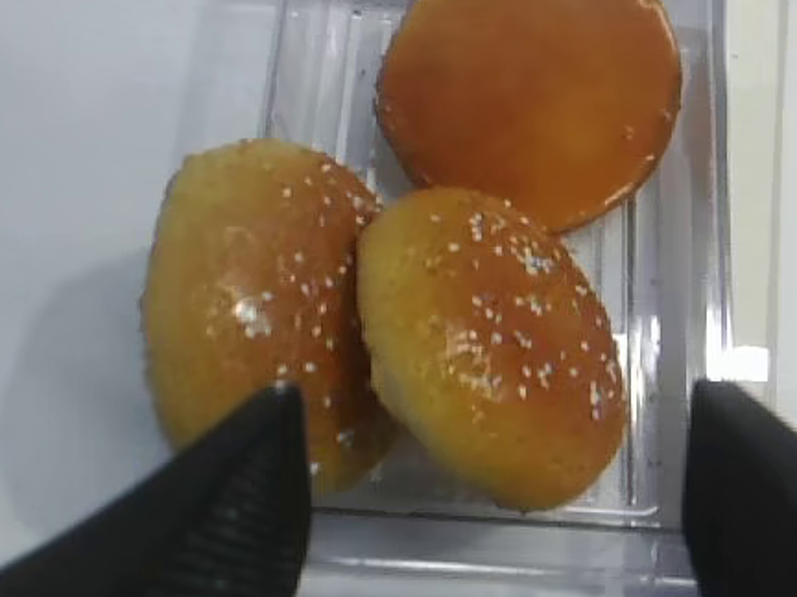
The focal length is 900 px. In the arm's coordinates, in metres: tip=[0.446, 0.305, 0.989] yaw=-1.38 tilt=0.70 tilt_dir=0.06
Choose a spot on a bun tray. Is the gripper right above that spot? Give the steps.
Bun tray: at (650, 426)
Where the gripper would land: (434, 528)
Offset right in the picture ~ 0.066 m
Offset up in the picture ~ 0.030 m
Picture right, in the arm's axes = (cos(yaw), sin(yaw)) = (cos(-1.38), sin(-1.38)) = (0.190, -0.982)
Picture up, in the arm's axes = (-sin(yaw), cos(yaw)) = (0.982, 0.190)
Move = offset right * picture right + offset up * picture up = 0.066 * (0.190, -0.982) + 0.030 * (0.982, 0.190) = (0.042, -0.059) m
Goal = tip + move = (0.446, 0.305) + (0.042, -0.059) = (0.488, 0.246) m
Length of the move = sqrt(0.042**2 + (-0.059)**2) = 0.072 m
Lined up (within 0.02 m)? 0.072 >= 0.02, so no
